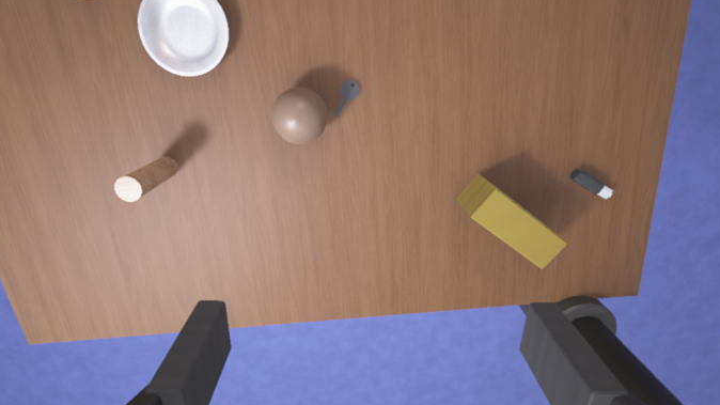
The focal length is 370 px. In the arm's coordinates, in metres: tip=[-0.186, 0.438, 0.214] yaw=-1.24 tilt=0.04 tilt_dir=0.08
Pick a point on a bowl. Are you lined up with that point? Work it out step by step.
Bowl: at (183, 27)
Spot straight below the gripper: (355, 146)
Error right in the image: about -0.174 m
Error up in the image: about 0.121 m
Image right, in the arm's axes = (cos(yaw), sin(yaw)) = (cos(-1.24), sin(-1.24)) = (0.325, -0.946)
Image up, in the arm's axes = (-sin(yaw), cos(yaw)) = (0.946, 0.325)
Move = error right * image right + error up * image up = -0.174 * (0.325, -0.946) + 0.121 * (0.946, 0.325) = (0.058, 0.204) m
Target = tip + move = (-0.186, 0.438) + (0.058, 0.204) = (-0.128, 0.642) m
Length of the move = sqrt(0.058^2 + 0.204^2) = 0.212 m
Lined up (within 0.02 m)? 0.212 >= 0.02, so no
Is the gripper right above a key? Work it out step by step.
Key: at (347, 93)
Spot straight below the gripper: (355, 146)
Error right in the image: about -0.009 m
Error up in the image: about 0.058 m
Image right, in the arm's axes = (cos(yaw), sin(yaw)) = (cos(-1.24), sin(-1.24)) = (0.325, -0.946)
Image up, in the arm's axes = (-sin(yaw), cos(yaw)) = (0.946, 0.325)
Move = error right * image right + error up * image up = -0.009 * (0.325, -0.946) + 0.058 * (0.946, 0.325) = (0.052, 0.027) m
Target = tip + move = (-0.186, 0.438) + (0.052, 0.027) = (-0.134, 0.465) m
Length of the move = sqrt(0.052^2 + 0.027^2) = 0.059 m
Lined up (within 0.02 m)? 0.059 >= 0.02, so no
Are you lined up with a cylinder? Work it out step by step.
Cylinder: at (145, 178)
Spot straight below the gripper: (355, 146)
Error right in the image: about -0.202 m
Error up in the image: about -0.019 m
Image right, in the arm's axes = (cos(yaw), sin(yaw)) = (cos(-1.24), sin(-1.24)) = (0.325, -0.946)
Image up, in the arm's axes = (-sin(yaw), cos(yaw)) = (0.946, 0.325)
Move = error right * image right + error up * image up = -0.202 * (0.325, -0.946) + (-0.019) * (0.946, 0.325) = (-0.084, 0.185) m
Target = tip + move = (-0.186, 0.438) + (-0.084, 0.185) = (-0.270, 0.623) m
Length of the move = sqrt((-0.084)^2 + 0.185^2) = 0.203 m
Lined up (within 0.02 m)? 0.203 >= 0.02, so no
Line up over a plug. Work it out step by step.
Plug: at (590, 183)
Spot straight below the gripper: (355, 146)
Error right in the image: about 0.264 m
Error up in the image: about -0.037 m
Image right, in the arm's axes = (cos(yaw), sin(yaw)) = (cos(-1.24), sin(-1.24)) = (0.325, -0.946)
Image up, in the arm's axes = (-sin(yaw), cos(yaw)) = (0.946, 0.325)
Move = error right * image right + error up * image up = 0.264 * (0.325, -0.946) + (-0.037) * (0.946, 0.325) = (0.051, -0.262) m
Target = tip + move = (-0.186, 0.438) + (0.051, -0.262) = (-0.135, 0.176) m
Length of the move = sqrt(0.051^2 + (-0.262)^2) = 0.267 m
Already lined up (within 0.02 m)? 0.267 >= 0.02, so no
